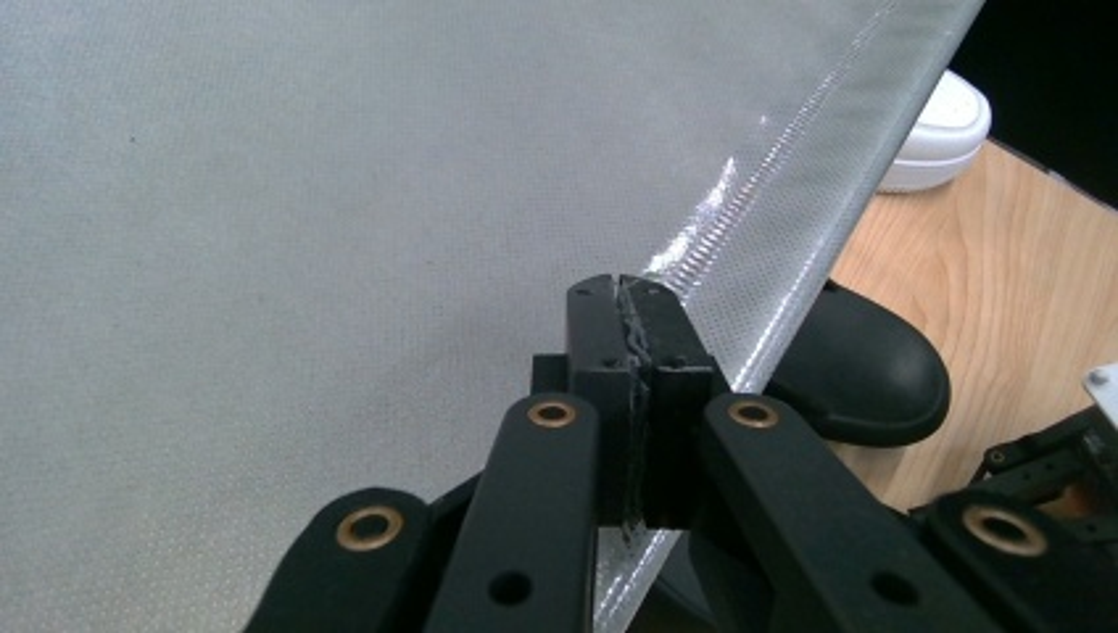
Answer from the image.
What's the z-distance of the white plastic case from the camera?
38.8 centimeters.
